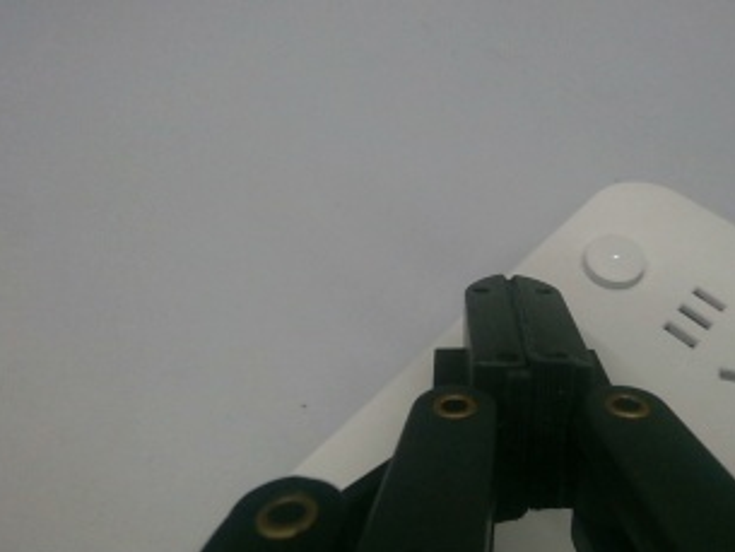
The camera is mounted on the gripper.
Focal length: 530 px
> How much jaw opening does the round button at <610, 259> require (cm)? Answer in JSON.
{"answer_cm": 1.5}
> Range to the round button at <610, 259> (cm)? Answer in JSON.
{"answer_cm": 13.1}
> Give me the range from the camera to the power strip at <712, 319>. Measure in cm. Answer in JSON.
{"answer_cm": 12.3}
